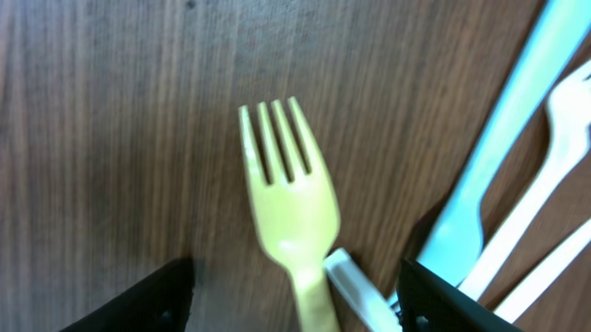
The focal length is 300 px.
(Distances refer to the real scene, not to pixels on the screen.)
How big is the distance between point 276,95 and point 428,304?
7.1 cm

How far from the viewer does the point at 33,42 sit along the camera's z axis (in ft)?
0.244

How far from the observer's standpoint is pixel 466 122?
113 millimetres

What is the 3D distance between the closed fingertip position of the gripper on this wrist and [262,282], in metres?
0.017

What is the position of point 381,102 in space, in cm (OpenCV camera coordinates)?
(2.9, -2.2, 10.2)

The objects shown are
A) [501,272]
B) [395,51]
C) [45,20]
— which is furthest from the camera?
[501,272]

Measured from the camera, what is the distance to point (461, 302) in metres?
0.066

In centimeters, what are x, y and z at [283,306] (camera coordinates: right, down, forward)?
(-0.5, 5.2, 11.0)

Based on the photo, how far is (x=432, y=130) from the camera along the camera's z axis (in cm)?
11.0

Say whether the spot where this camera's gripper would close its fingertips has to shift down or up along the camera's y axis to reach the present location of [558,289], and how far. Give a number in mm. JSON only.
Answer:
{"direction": "down", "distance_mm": 29}

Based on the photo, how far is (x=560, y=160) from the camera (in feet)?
0.381

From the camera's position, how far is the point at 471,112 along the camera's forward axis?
11.3 cm

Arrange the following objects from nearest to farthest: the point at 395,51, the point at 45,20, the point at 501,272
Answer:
the point at 45,20
the point at 395,51
the point at 501,272

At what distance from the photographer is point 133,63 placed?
0.265 feet

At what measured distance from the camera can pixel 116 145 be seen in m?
0.084

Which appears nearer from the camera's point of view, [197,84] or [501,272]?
[197,84]

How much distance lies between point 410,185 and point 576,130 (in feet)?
0.246

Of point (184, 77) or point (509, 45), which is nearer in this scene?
point (184, 77)

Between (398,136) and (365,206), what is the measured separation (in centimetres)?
2.8

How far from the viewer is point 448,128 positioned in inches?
4.38

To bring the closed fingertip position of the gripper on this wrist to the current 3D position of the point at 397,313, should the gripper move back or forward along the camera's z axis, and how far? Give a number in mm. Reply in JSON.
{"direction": "forward", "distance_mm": 22}

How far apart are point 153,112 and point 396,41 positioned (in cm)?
8.0

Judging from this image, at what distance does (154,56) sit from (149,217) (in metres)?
0.047

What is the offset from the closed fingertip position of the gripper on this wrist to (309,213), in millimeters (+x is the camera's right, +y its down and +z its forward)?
(5, -18, 3)

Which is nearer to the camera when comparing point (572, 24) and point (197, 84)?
point (197, 84)

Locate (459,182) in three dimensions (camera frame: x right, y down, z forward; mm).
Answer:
(63, 6, 115)

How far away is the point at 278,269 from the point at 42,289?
7.1 cm
